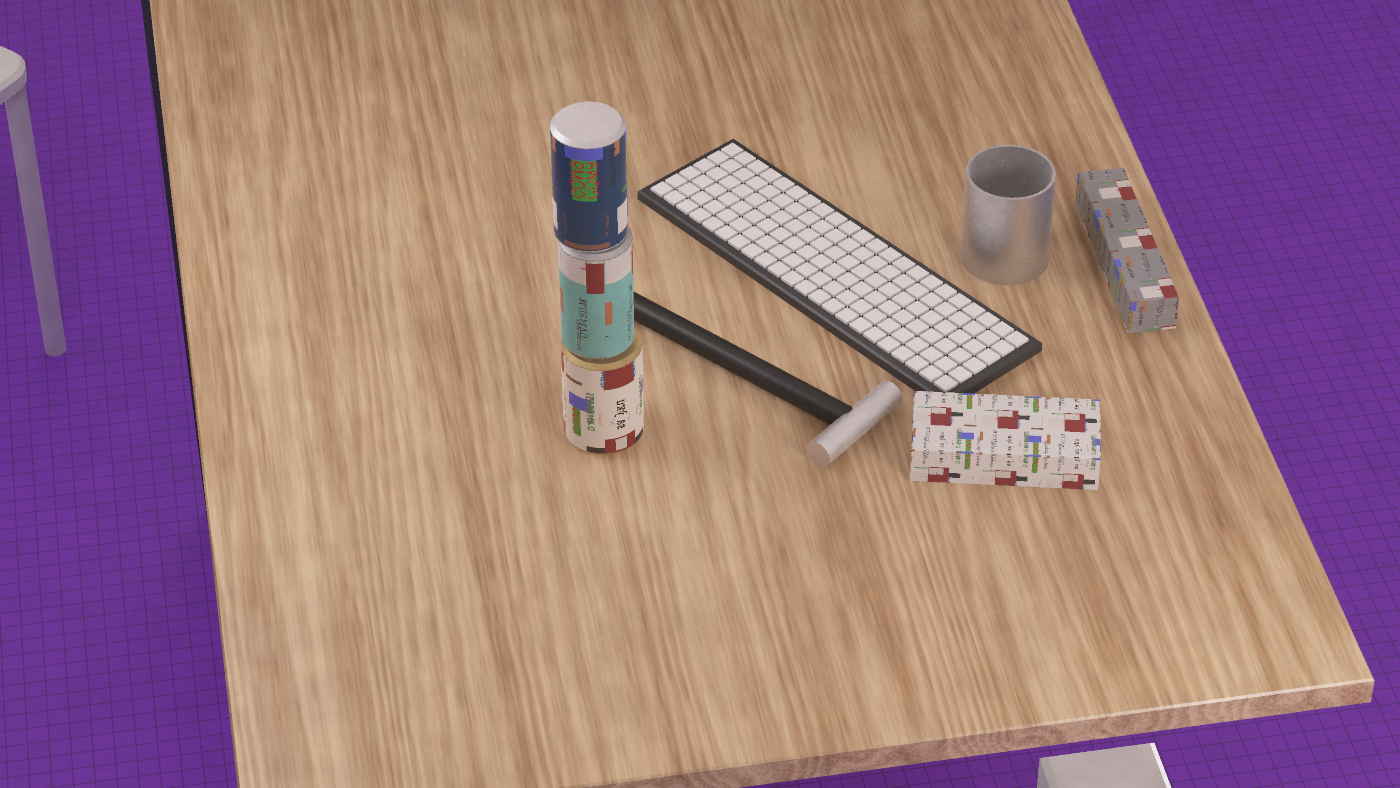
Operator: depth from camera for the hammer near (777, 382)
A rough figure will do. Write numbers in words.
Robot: three hundred thirty-one centimetres
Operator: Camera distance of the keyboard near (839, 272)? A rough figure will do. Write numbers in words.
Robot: three hundred forty-four centimetres
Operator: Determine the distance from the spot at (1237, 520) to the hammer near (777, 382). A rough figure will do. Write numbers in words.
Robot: forty-four centimetres
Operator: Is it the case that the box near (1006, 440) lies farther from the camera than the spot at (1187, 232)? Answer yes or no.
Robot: no
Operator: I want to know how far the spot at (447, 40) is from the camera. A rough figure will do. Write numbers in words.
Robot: three hundred seventy-six centimetres
